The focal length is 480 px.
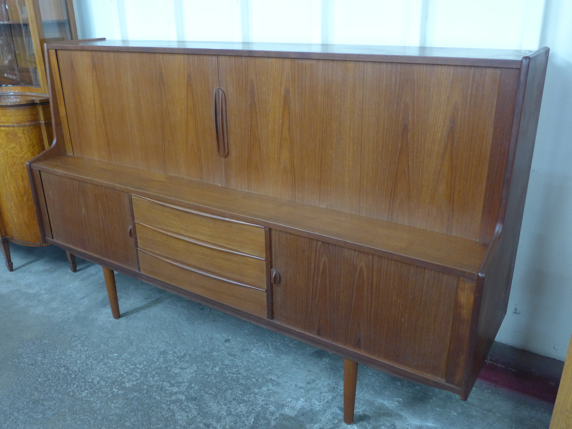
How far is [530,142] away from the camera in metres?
1.61

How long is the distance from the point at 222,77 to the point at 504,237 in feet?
3.67

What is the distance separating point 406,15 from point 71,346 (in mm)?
2087

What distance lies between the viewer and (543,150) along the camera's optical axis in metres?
1.84

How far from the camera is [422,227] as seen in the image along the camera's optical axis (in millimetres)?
1537

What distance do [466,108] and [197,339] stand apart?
1.61 meters

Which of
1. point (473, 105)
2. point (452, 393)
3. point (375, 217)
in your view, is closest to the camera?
point (473, 105)

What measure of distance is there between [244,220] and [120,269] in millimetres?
856

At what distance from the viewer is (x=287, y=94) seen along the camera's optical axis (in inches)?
65.0

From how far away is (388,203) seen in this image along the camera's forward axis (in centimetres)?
158

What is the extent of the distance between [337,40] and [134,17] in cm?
122

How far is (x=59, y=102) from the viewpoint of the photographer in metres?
2.35

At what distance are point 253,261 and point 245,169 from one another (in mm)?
376

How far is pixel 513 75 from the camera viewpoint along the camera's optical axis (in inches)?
49.0

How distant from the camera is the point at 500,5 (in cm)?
172

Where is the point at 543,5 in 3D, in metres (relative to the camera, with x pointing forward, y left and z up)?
(1.67, -0.89, 0.73)

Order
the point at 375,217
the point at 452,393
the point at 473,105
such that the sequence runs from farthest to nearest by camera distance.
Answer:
the point at 452,393 → the point at 375,217 → the point at 473,105

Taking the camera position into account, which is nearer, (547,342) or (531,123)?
(531,123)

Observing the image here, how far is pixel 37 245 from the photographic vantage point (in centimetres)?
288

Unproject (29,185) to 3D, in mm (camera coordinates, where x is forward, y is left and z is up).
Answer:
(2797, 1492, 169)

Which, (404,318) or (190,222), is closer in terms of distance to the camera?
(404,318)

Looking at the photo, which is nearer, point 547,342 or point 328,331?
point 328,331

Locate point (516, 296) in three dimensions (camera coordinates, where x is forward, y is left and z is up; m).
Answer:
(2.07, -0.99, -0.35)
